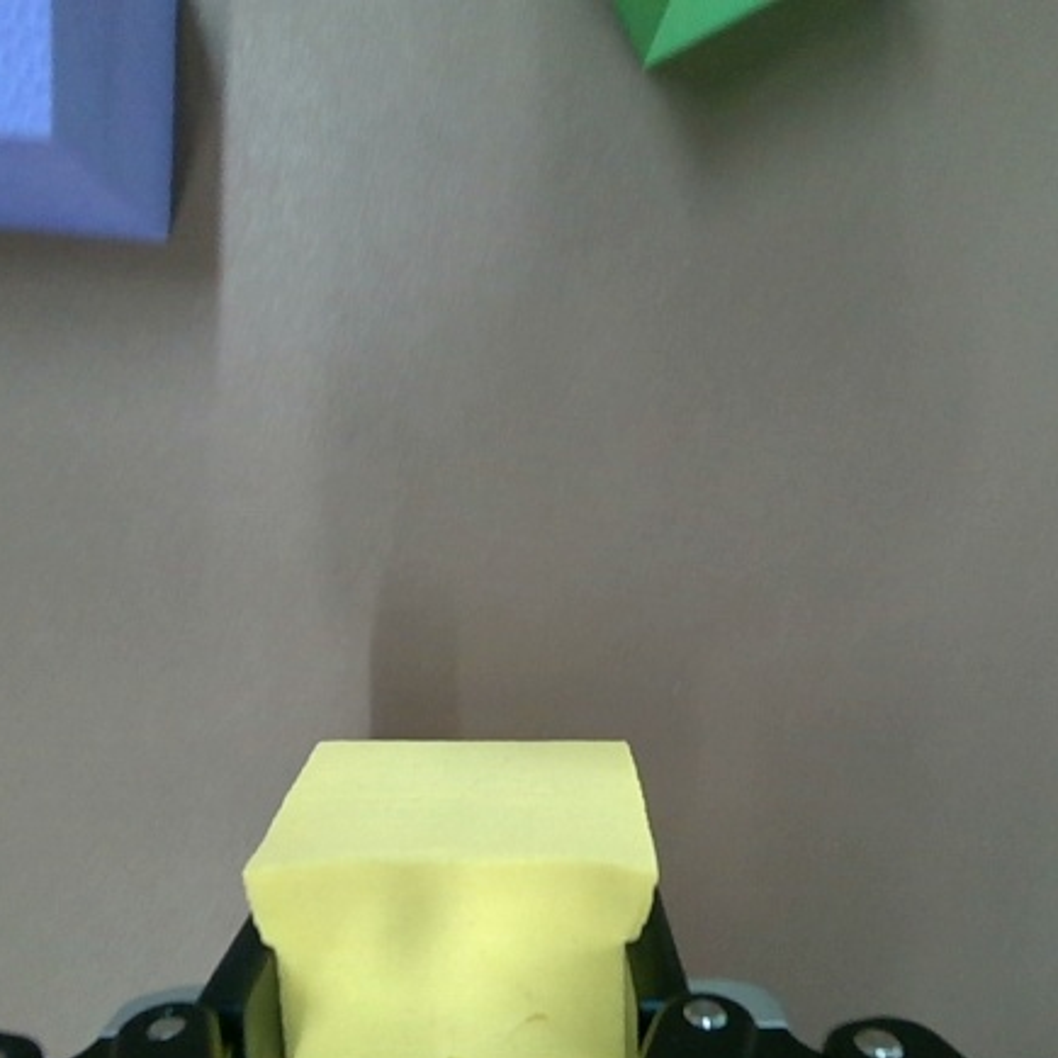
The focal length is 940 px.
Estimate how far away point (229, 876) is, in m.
0.218
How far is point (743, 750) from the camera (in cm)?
22.2
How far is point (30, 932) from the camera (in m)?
0.217
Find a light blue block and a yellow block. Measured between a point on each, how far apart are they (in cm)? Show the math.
Light blue block: at (15, 115), depth ≈ 14.3 cm
Yellow block: at (448, 893), depth ≈ 13.6 cm
Difference in the image plane ≈ 13.5 cm
Depth difference = 14.3 − 13.6 = 0.7 cm
Straight-line distance = √(difference in the image plane² + depth difference²) = √(13.5² + 0.7²) = 13.5 cm
